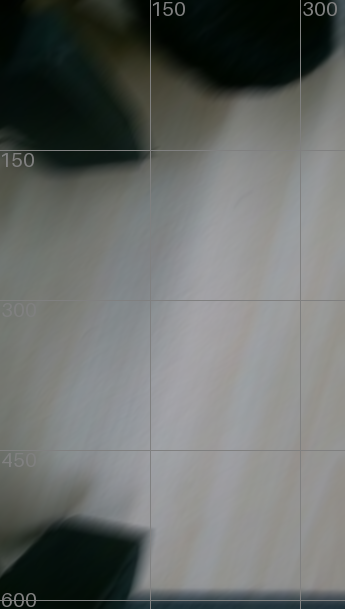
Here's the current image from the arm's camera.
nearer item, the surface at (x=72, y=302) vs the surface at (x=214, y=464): surface at (x=72, y=302)
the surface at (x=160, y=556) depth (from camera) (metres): 0.112
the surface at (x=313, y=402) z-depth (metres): 0.144
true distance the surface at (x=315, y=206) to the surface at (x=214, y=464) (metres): 0.099
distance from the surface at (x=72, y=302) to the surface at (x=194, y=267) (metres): 0.040
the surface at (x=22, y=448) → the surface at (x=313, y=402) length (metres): 0.103
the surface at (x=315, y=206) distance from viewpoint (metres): 0.147
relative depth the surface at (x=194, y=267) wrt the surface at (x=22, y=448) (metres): 0.026
